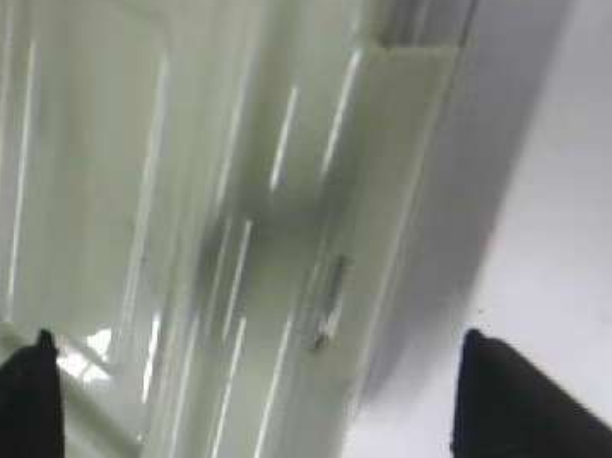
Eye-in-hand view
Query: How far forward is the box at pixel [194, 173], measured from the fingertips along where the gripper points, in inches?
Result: 1.2
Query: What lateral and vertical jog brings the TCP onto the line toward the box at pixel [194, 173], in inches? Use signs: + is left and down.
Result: 0.4, -0.8
